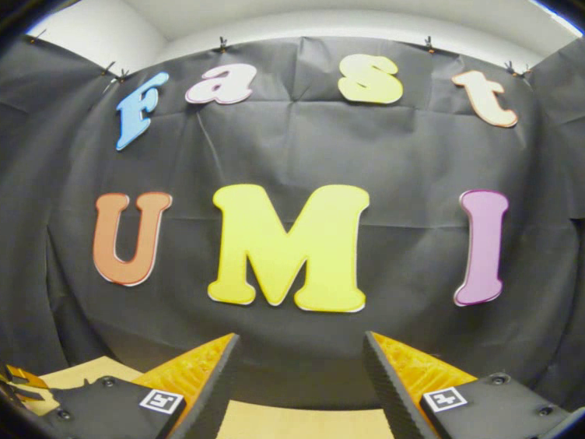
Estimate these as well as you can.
camera range to the spot at (x=464, y=240): 23 inches
depth reading for the spot at (x=119, y=352): 26 inches
closest to lens, the spot at (x=401, y=156) or the spot at (x=432, y=310): the spot at (x=432, y=310)
